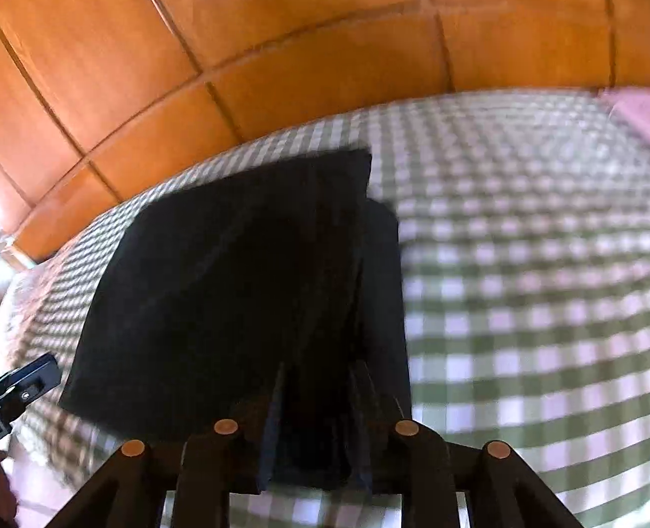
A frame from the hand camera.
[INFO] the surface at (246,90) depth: 0.468 m
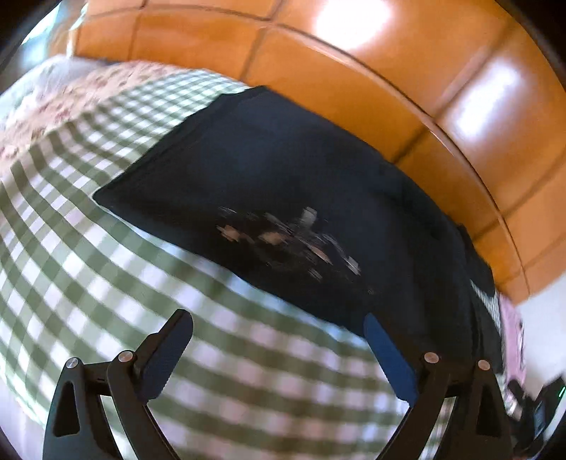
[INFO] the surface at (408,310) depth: 0.193 m
